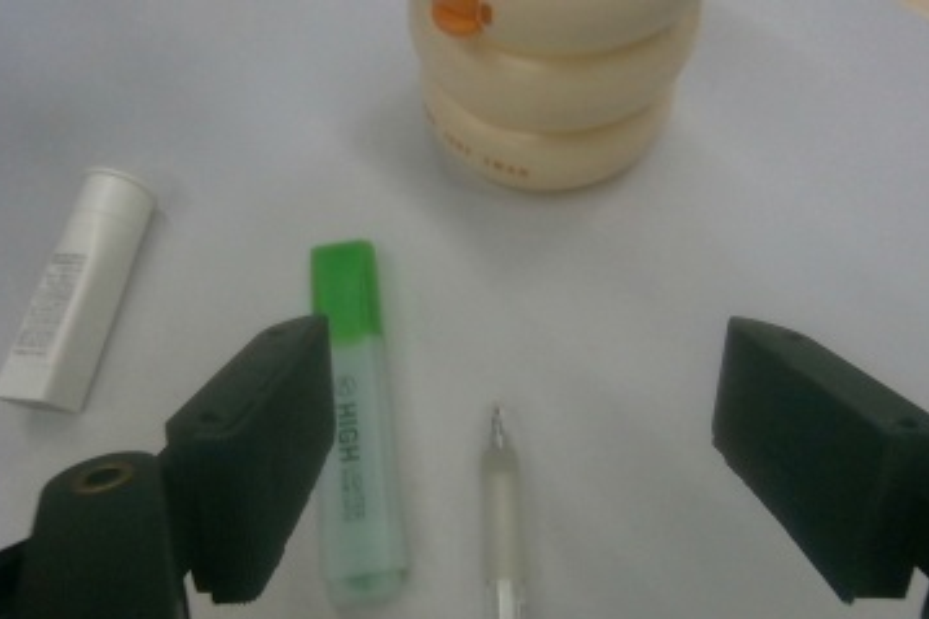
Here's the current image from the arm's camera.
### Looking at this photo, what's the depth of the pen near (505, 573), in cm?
16.6 centimeters.

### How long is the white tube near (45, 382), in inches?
Best guess, 3.4 inches.

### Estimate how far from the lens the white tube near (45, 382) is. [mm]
Maybe 180 millimeters.

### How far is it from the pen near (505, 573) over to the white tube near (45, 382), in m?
It's about 0.158 meters.

